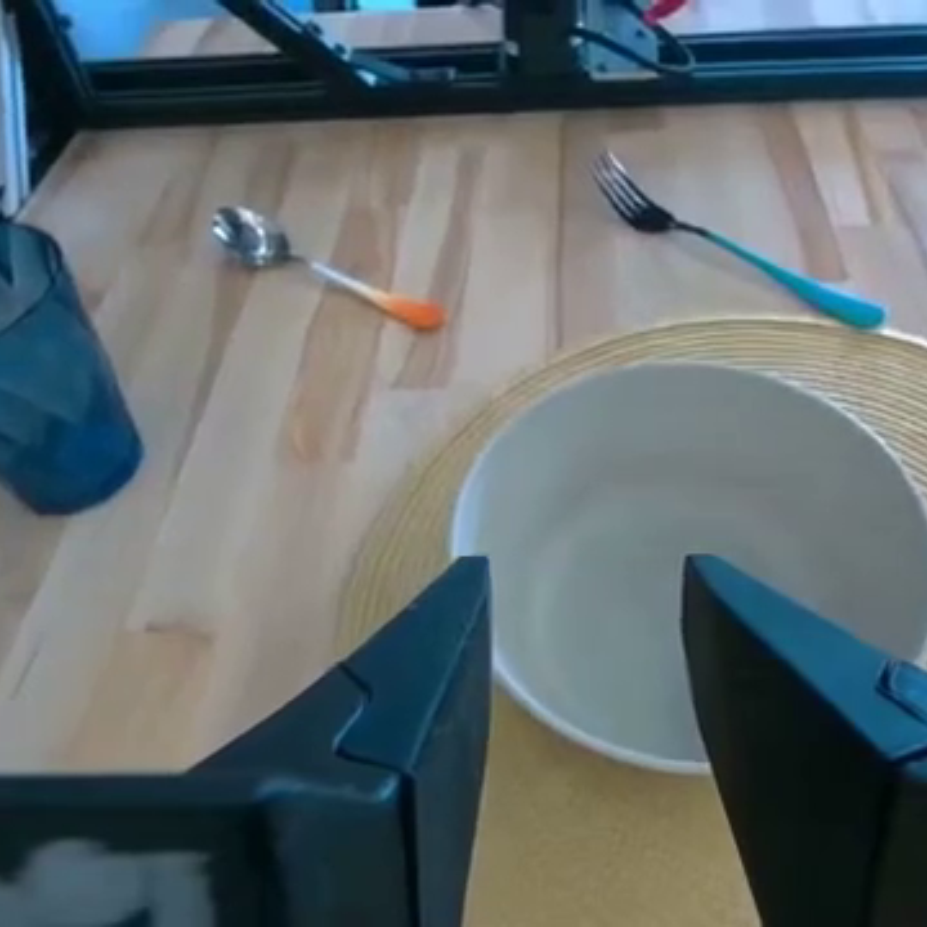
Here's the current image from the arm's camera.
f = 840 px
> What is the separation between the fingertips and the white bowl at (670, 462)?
The white bowl at (670, 462) is 262mm away.
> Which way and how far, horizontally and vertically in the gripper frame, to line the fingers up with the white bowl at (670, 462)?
It's 52mm right and 74mm down.
